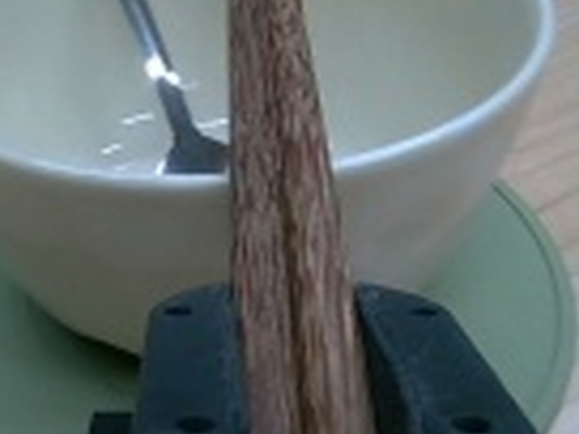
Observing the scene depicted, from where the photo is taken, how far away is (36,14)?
21.0 centimetres

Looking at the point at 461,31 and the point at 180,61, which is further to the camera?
the point at 180,61

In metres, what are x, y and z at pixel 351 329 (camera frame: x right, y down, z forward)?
(0.006, 0.012, 0.098)

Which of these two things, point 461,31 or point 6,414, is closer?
point 6,414

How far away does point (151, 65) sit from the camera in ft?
0.68

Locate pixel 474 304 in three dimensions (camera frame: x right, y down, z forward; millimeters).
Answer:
(40, 20, 208)

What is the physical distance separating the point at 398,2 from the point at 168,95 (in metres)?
0.06

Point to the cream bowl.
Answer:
(214, 125)

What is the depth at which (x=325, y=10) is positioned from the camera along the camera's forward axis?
0.739ft

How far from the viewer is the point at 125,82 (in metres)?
0.23

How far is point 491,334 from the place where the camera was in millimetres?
201

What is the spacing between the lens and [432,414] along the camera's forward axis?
3.09 inches

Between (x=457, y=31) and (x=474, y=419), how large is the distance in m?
0.14

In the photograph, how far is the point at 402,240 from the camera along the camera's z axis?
0.15 metres

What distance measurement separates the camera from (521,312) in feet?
0.68

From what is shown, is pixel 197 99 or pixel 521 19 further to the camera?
pixel 197 99

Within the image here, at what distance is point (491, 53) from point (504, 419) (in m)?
0.12

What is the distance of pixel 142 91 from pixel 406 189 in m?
0.10
